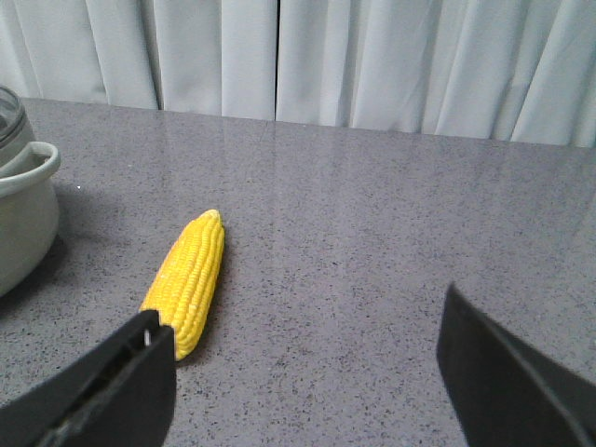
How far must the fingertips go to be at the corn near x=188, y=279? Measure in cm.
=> Something like 27.1 cm.
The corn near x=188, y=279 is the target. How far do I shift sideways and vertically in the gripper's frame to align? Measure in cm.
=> You'd move 9.1 cm to the left and 11.0 cm down.
